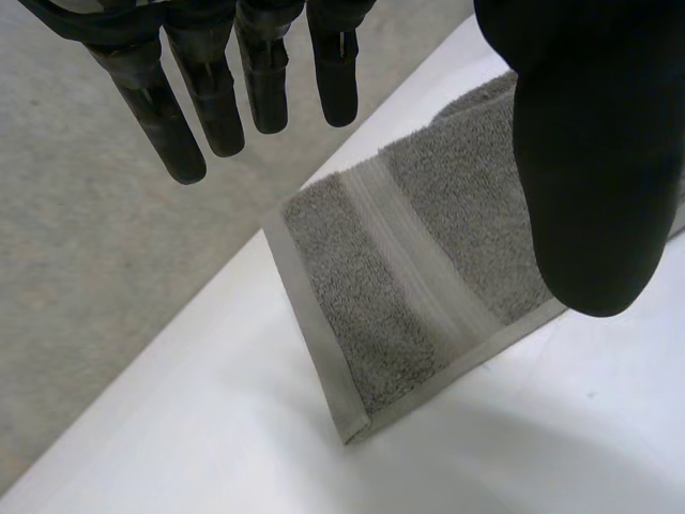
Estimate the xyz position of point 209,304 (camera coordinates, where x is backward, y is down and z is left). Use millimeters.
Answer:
(-549, 58, 176)

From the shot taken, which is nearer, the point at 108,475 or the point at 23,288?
the point at 108,475

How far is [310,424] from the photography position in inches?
9.74

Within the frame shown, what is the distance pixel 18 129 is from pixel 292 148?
14.70 inches

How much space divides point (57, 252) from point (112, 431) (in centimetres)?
25.2

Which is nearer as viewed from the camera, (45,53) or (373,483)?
(373,483)

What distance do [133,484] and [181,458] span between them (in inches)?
2.14

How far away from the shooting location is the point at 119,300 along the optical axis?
0.582m

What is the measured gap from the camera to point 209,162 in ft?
2.096

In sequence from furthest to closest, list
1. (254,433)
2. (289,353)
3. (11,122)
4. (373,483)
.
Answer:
(11,122) > (289,353) > (254,433) > (373,483)

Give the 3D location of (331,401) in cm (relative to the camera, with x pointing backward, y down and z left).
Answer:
(-25.3, 8.5, 0.7)

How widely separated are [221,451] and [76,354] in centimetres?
38.9

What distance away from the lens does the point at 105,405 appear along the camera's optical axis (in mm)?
522

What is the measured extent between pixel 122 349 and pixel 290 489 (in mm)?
464

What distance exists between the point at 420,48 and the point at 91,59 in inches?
23.64

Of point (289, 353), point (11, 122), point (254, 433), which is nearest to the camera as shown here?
point (254, 433)

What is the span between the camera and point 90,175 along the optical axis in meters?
0.557

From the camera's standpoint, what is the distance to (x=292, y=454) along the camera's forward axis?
0.238 meters

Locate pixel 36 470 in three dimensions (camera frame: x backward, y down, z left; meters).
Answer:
(-0.511, 0.258, 0.376)

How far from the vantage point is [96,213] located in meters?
0.563

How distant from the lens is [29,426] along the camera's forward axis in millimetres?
534

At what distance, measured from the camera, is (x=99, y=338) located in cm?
57.1

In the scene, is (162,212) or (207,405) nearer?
(207,405)
